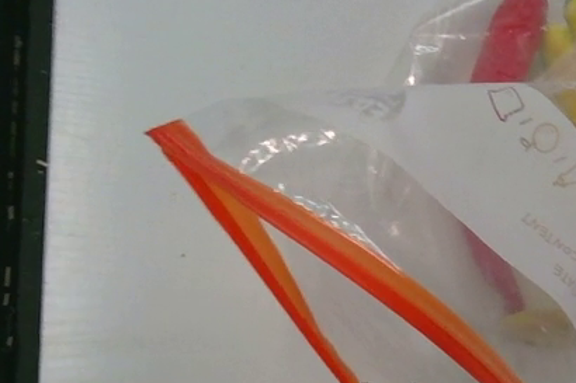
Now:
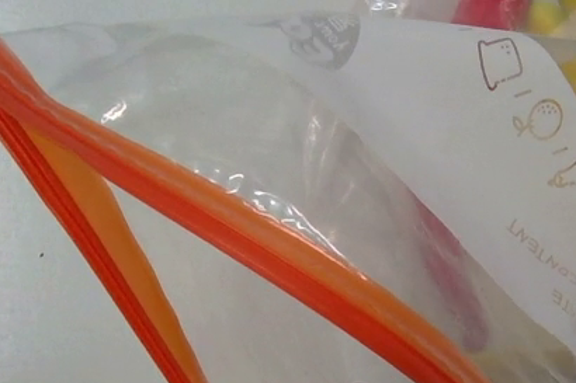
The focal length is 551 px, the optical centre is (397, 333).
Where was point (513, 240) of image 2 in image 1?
[526, 224]
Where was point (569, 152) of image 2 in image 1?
[563, 158]
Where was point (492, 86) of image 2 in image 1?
[503, 118]
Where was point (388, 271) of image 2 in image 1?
[439, 258]
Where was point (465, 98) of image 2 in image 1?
[484, 128]
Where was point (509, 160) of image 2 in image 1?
[519, 168]
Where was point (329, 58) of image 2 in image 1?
[390, 111]
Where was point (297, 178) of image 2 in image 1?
[364, 190]
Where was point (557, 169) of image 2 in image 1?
[554, 171]
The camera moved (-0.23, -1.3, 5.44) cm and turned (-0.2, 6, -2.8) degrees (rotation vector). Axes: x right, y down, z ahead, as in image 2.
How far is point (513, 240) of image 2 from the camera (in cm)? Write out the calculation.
Match in image 1: (526, 224)
Lens distortion: small
Without the rotation = (526, 224) rotated by (0.2, -6, 2.8) degrees = (472, 229)
Parallax in x = 472 - 513 = -41 px
Pixels from centre = 472 - 397 = 75 px
Depth = (focal length × move right - pixels from centre × move ahead) / parallax = (551 × (-0.23) - 75 × 5.44) / (-41) = (-126.73 - 408) / (-41) = -534.73 / (-41) = 13.0 cm
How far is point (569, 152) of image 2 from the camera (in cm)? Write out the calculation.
Match in image 1: (563, 158)
Lens distortion: small
Without the rotation = (563, 158) rotated by (0.2, -6, 2.8) degrees = (510, 167)
Parallax in x = 510 - 569 = -59 px
Pixels from centre = 510 - 397 = 113 px
Depth = (focal length × move right - pixels from centre × move ahead) / parallax = (551 × (-0.23) - 113 × 5.44) / (-59) = (-126.73 - 614.72) / (-59) = -741.45 / (-59) = 12.6 cm
